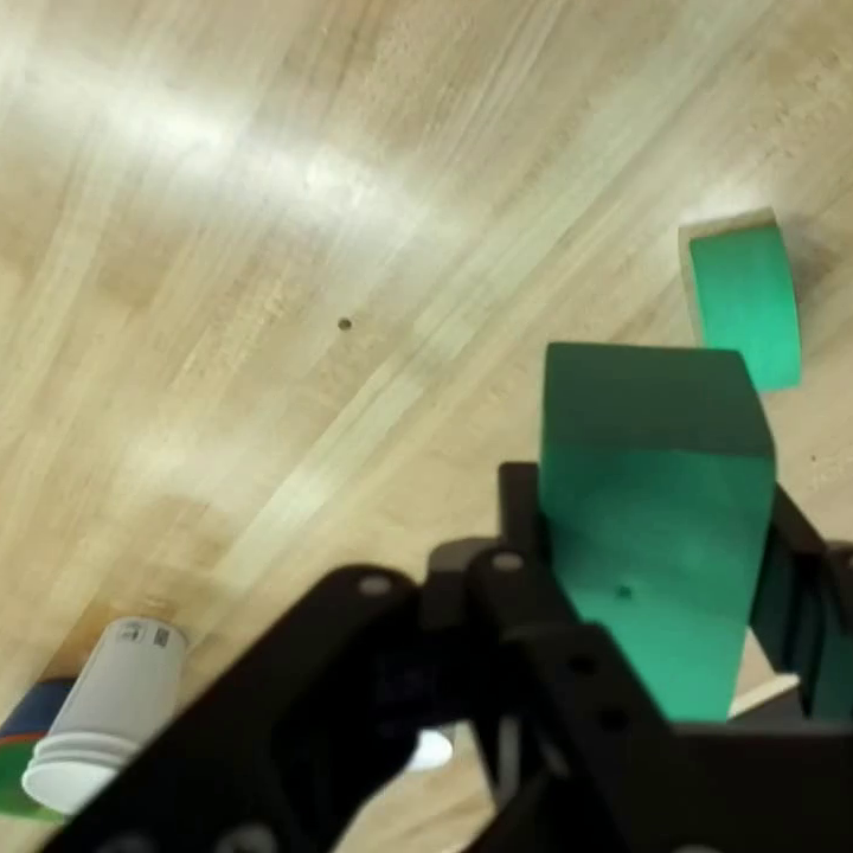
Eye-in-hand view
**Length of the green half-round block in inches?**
Approximately 2.9 inches.

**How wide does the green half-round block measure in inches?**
Approximately 1.5 inches.

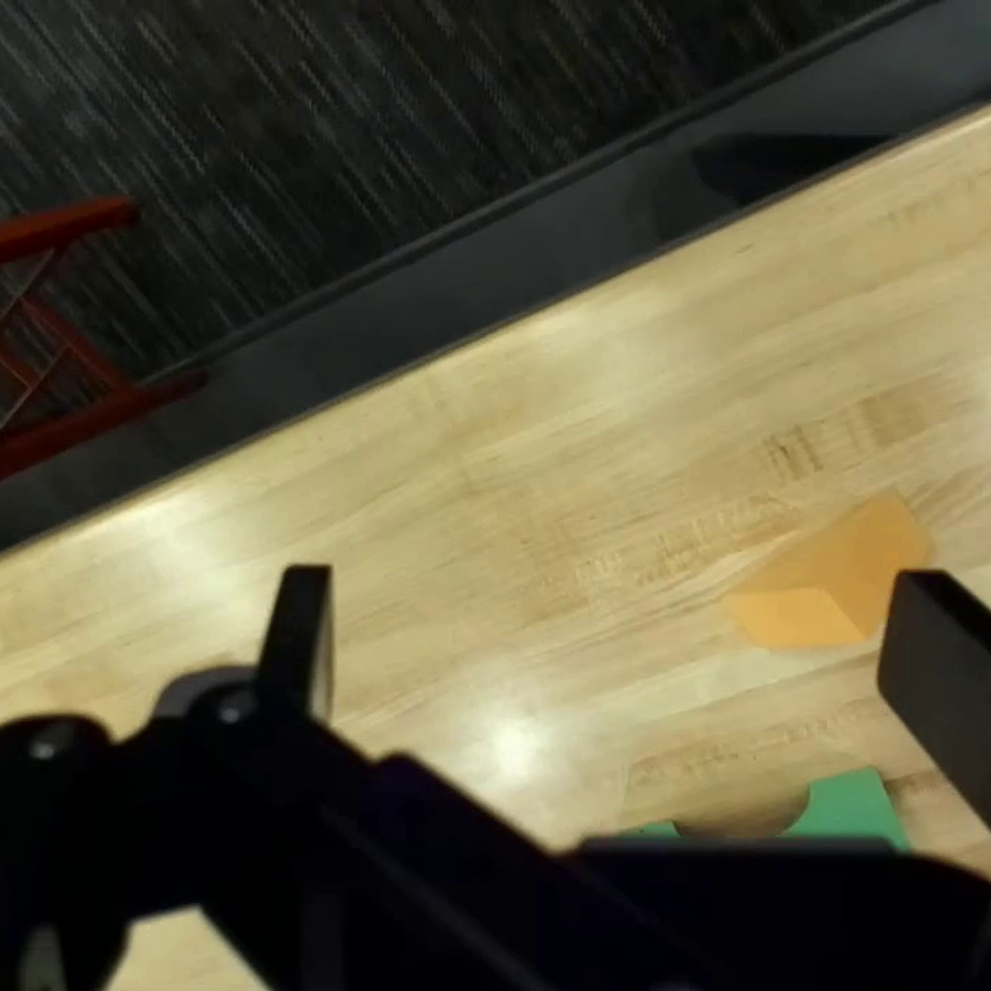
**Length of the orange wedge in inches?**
Approximately 4.0 inches.

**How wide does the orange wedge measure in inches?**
Approximately 2.3 inches.

